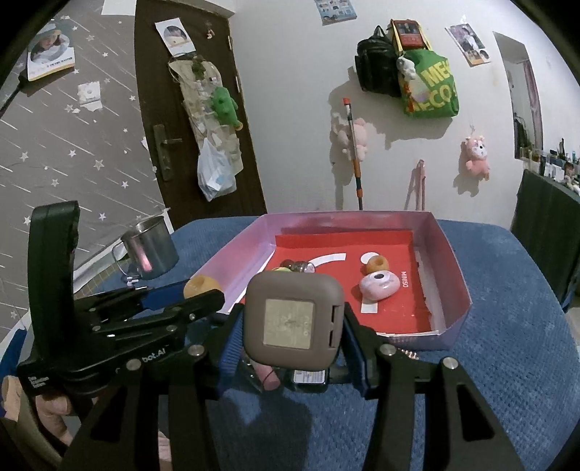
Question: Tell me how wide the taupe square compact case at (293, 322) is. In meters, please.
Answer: 0.046 meters wide.

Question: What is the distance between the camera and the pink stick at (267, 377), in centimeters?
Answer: Its depth is about 18.8 centimeters.

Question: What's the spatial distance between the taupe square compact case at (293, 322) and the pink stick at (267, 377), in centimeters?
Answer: Around 12.9 centimeters.

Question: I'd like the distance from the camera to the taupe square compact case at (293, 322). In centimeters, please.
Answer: The camera is 9.7 centimeters from the taupe square compact case at (293, 322).

